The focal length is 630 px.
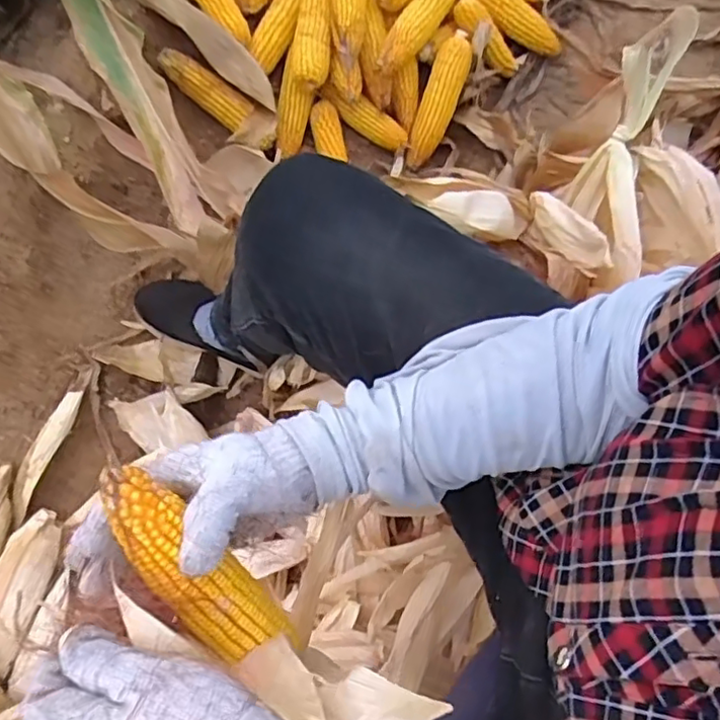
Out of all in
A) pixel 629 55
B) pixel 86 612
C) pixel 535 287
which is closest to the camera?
pixel 86 612

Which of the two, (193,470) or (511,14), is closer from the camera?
(193,470)

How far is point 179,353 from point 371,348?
0.556 metres

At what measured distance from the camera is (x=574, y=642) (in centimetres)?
30.5

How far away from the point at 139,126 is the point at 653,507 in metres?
0.858

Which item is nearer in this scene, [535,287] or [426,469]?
[426,469]

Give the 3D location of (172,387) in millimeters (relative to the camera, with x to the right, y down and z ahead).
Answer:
(-261, 43, 898)

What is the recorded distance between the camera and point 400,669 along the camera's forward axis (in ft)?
1.993

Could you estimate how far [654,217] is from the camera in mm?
760

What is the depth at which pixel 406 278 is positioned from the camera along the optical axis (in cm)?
45.9

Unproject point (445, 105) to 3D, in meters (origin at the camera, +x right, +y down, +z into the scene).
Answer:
(0.136, -0.391, 1.037)

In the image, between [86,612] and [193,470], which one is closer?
[86,612]

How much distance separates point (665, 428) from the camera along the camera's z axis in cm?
29.8

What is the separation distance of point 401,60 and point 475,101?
14.8 centimetres

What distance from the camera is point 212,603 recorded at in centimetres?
39.1

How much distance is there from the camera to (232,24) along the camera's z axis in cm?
100.8

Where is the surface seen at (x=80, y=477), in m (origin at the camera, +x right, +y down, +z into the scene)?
(-0.391, 0.169, 0.889)

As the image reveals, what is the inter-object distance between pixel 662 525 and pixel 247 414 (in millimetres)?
682

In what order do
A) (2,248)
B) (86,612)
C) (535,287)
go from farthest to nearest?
1. (2,248)
2. (535,287)
3. (86,612)

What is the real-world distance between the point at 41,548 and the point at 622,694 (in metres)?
0.767

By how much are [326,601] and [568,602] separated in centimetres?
45.5

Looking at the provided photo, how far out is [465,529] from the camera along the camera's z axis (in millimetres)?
478

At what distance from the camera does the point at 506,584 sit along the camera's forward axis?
456 mm
